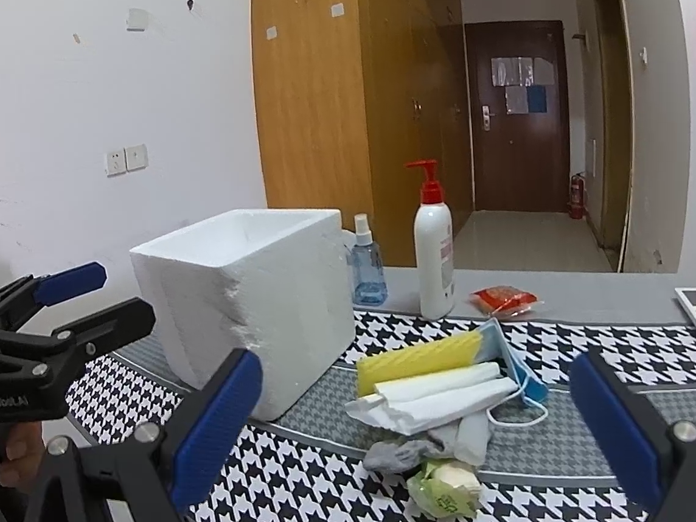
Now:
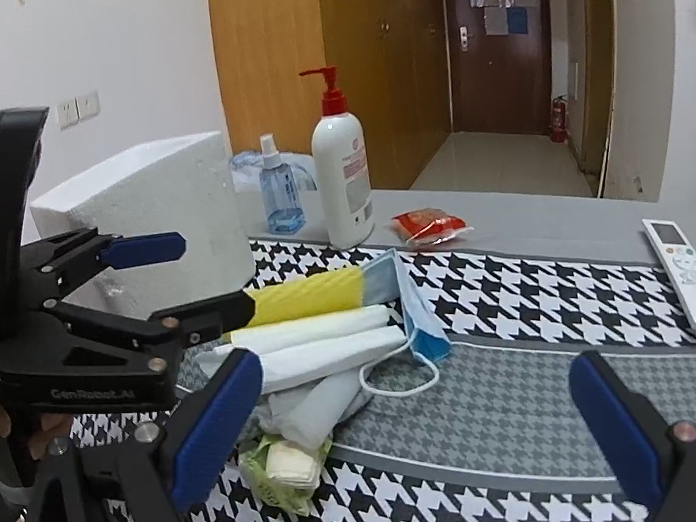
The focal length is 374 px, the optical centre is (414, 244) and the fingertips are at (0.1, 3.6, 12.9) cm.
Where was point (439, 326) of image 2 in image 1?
[537, 377]
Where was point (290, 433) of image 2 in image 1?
[463, 455]
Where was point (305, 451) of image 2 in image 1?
[469, 470]
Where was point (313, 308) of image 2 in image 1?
[440, 365]
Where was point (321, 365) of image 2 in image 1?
[463, 407]
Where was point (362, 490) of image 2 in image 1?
[501, 500]
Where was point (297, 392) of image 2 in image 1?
[449, 428]
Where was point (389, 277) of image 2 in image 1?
[489, 341]
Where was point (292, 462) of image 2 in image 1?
[465, 477]
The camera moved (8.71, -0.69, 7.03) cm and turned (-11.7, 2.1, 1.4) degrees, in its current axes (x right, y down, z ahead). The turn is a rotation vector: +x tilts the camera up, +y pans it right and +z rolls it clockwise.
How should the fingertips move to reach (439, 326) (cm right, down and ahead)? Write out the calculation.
Match in image 1: (537, 377)
Lens distortion: too large to triangulate
Estimated depth: about 26.4 cm
Right of the camera = (x - centre x) * depth / focal length = (439 - 414) * 26.4 / 374 = 1.8 cm
Down from the camera = (y - centre y) * depth / focal length = (326 - 244) * 26.4 / 374 = 5.8 cm
Offset = (right, down, depth) - fingertips = (1.8, 5.8, 26.4) - (0.1, 3.6, 12.9) = (1.7, 2.2, 13.5) cm
Is that point where the fingertips would close? no
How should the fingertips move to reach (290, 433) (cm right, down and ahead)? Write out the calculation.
Match in image 1: (463, 455)
Lens distortion: too large to triangulate
Estimated depth: about 16.3 cm
Right of the camera: about -6.2 cm
Down from the camera: about 9.5 cm
Offset = (right, down, depth) - fingertips = (-6.2, 9.5, 16.3) - (0.1, 3.6, 12.9) = (-6.3, 5.9, 3.4) cm
Is that point where the fingertips would close? no
